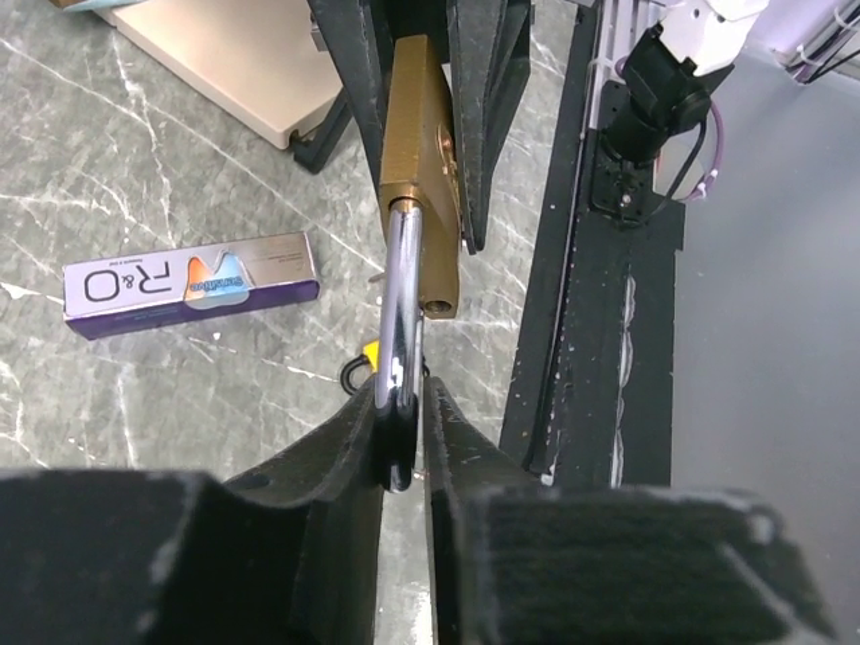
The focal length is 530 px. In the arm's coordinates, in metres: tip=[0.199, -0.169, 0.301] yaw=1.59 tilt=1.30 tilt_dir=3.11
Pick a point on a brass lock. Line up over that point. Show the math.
Brass lock: at (419, 164)
Where the gripper would land: (407, 388)
Gap right in the image ≈ -0.004 m
Gap up in the image ≈ 0.039 m
Image right, in the arm's axes = (cos(yaw), sin(yaw)) = (cos(1.59), sin(1.59)) = (-0.019, 1.000)
Image up, in the arm's axes = (-sin(yaw), cos(yaw)) = (-1.000, -0.019)
Move = gap right × image right + gap up × image up = -0.004 × (-0.019, 1.000) + 0.039 × (-1.000, -0.019) = (-0.039, -0.005) m
Goal = tip + move = (0.199, -0.169) + (-0.039, -0.005) = (0.160, -0.174) m
Distance to move = √((-0.039)² + (-0.005)²) = 0.039 m
Lined up already (within 0.02 m)? 0.039 ≥ 0.02, so no
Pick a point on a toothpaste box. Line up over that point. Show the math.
Toothpaste box: at (180, 285)
Where the gripper would land: (407, 388)
Gap right in the image ≈ -0.153 m
Gap up in the image ≈ 0.149 m
Image right, in the arm's axes = (cos(yaw), sin(yaw)) = (cos(1.59), sin(1.59)) = (-0.019, 1.000)
Image up, in the arm's axes = (-sin(yaw), cos(yaw)) = (-1.000, -0.019)
Move = gap right × image right + gap up × image up = -0.153 × (-0.019, 1.000) + 0.149 × (-1.000, -0.019) = (-0.146, -0.156) m
Goal = tip + move = (0.199, -0.169) + (-0.146, -0.156) = (0.053, -0.325) m
Distance to move = √((-0.146)² + (-0.156)²) = 0.214 m
Lined up already (within 0.02 m)? 0.214 ≥ 0.02, so no
